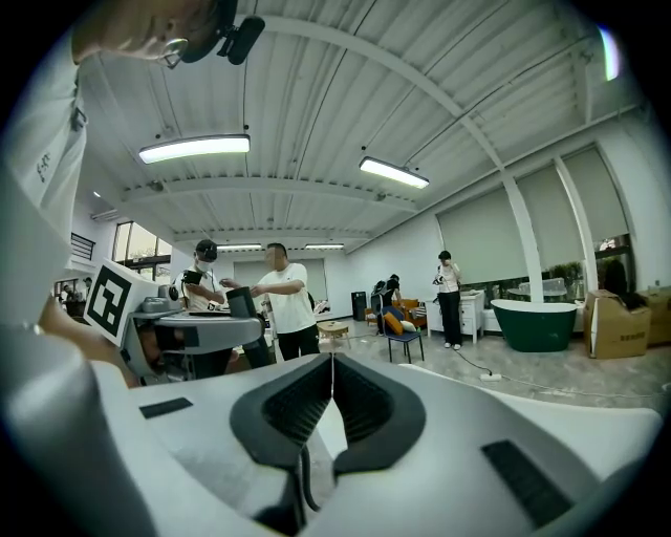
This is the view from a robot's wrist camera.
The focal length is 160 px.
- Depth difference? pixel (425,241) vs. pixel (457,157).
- About 1.59 meters.
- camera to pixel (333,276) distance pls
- About 5.02 meters.
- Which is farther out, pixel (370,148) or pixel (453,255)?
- Pixel (453,255).
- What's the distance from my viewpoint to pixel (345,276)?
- About 5.15 meters.
